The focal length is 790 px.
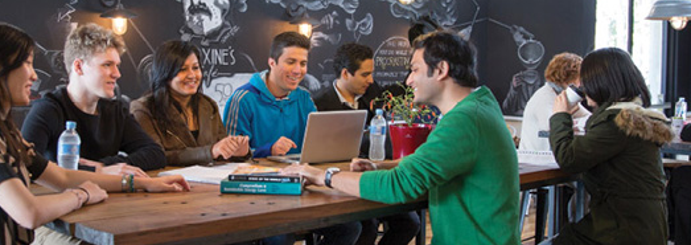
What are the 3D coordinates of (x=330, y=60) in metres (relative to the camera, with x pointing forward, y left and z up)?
(6.98, 0.13, 0.54)

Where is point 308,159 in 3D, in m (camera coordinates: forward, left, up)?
(3.03, 0.14, -0.14)

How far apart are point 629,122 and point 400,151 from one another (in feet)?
2.76

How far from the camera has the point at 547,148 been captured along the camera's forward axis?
4.73 m

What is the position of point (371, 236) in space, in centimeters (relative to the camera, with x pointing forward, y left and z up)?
(366, -12, -52)

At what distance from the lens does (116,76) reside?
3.02m

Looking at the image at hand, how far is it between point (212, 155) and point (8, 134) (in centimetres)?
119

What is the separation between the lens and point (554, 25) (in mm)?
8037

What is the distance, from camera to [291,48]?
3.87 meters

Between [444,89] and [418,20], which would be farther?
[418,20]

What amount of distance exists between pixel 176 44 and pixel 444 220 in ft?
5.37

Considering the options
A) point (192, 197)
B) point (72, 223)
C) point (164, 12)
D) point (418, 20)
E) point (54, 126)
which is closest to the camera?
point (72, 223)

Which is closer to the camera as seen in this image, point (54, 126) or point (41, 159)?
point (41, 159)

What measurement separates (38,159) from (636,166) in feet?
6.71

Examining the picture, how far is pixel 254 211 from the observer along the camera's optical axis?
6.59 feet

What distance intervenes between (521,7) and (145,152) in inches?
238

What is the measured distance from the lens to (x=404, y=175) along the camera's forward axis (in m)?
2.20

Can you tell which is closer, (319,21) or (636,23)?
(319,21)

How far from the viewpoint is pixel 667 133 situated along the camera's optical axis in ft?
9.57

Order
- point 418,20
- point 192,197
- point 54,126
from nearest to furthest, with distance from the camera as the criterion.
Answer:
point 192,197, point 54,126, point 418,20

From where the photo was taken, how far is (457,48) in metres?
2.39

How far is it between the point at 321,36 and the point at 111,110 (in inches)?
156

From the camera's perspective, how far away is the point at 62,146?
2599 millimetres
